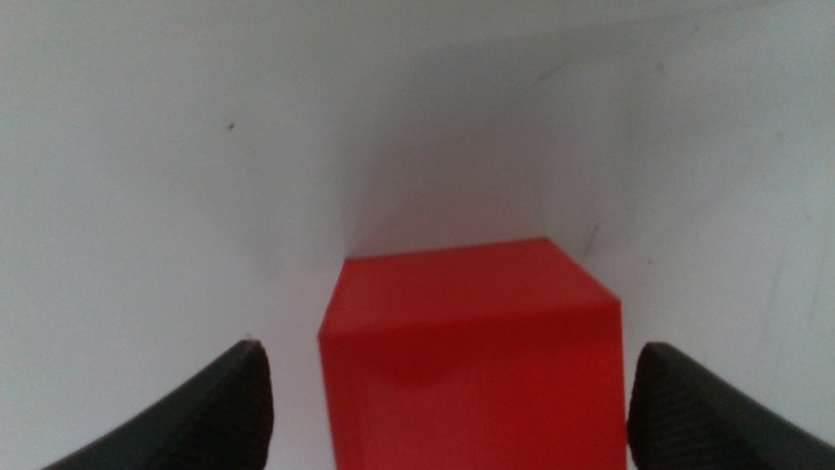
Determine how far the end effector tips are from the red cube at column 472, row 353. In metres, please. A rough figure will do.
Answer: Around 0.02 m, I'd say.
